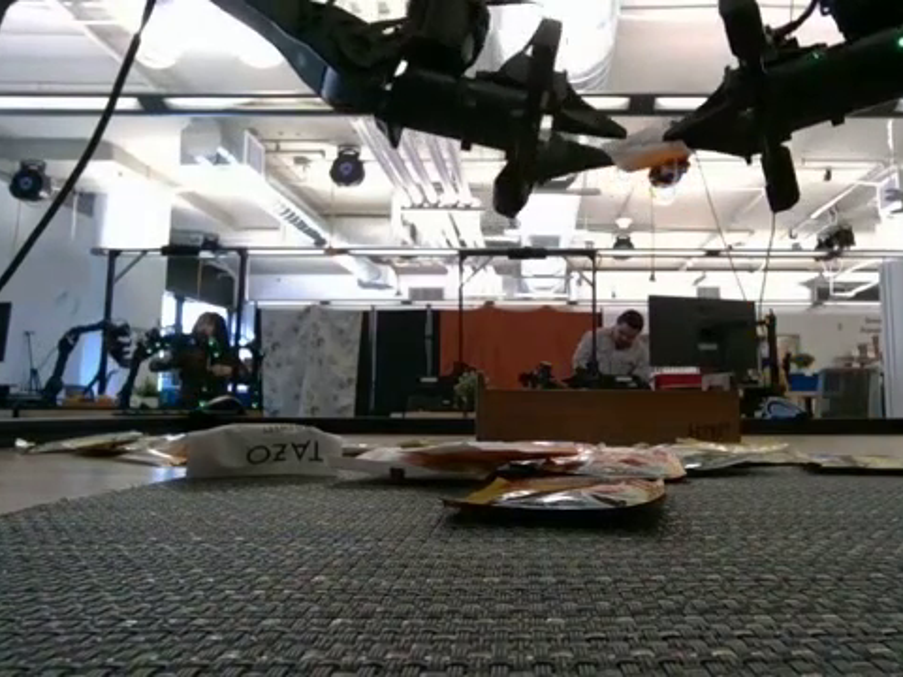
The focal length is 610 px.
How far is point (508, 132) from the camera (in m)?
0.549
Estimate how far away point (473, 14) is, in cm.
57.0
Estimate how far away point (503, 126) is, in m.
0.547
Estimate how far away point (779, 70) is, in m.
0.504
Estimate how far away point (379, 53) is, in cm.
51.2
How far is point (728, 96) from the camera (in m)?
0.502
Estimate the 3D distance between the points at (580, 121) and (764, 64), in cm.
16.3
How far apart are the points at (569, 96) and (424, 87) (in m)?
0.129
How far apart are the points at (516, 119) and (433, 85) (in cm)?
7.9
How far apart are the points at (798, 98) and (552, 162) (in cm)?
21.5
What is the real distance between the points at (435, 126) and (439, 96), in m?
0.027
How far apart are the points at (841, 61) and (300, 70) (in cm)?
44.7
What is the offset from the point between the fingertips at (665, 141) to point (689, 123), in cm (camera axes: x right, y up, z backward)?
1.7, 0.9, 2.4
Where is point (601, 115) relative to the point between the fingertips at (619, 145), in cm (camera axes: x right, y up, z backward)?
-2.0, 2.1, 1.9
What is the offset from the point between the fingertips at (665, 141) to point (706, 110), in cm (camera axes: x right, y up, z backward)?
3.1, 2.0, 2.5
